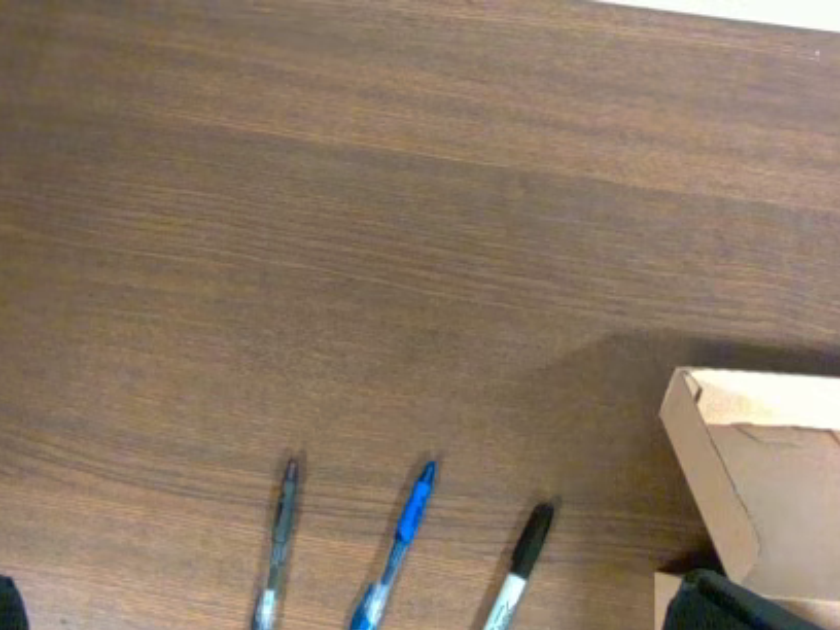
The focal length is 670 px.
(1) Which side of the grey pen @ (266, 604) are the gripper jaws on in the image, right or left?
A. left B. right
Solution: B
(2) Is the direct distance between the blue pen @ (367, 614) and the gripper's fingertips at most 70 centimetres?
A. No B. Yes
Solution: B
